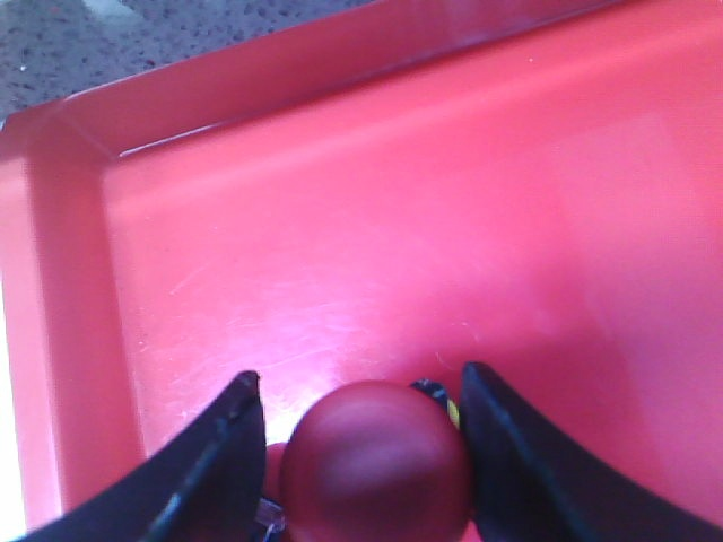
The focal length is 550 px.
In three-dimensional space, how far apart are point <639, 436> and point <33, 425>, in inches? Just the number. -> 7.2
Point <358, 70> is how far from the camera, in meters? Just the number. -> 0.204
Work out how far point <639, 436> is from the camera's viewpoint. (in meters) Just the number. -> 0.173
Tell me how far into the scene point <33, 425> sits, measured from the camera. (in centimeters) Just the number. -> 16.6
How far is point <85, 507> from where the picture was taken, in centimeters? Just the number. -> 6.8
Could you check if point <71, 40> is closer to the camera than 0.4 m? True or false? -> true
